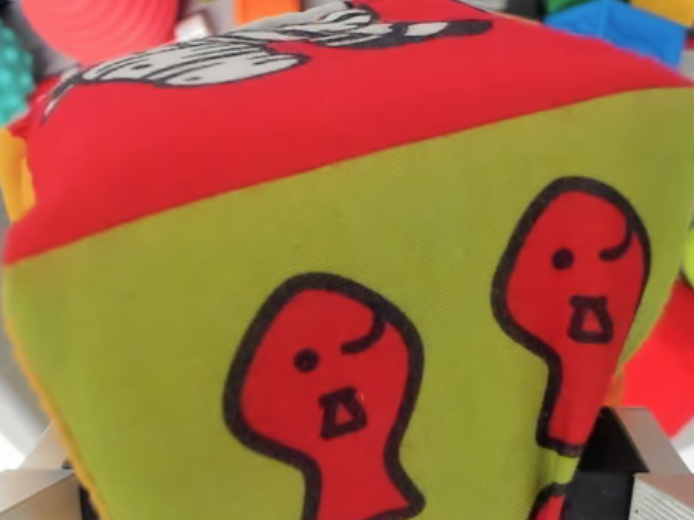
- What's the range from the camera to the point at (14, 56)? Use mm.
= 447
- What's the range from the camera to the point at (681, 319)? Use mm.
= 458
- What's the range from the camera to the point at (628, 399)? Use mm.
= 463
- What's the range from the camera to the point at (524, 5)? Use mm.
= 451
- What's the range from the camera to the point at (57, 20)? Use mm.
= 400
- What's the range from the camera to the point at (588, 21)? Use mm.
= 386
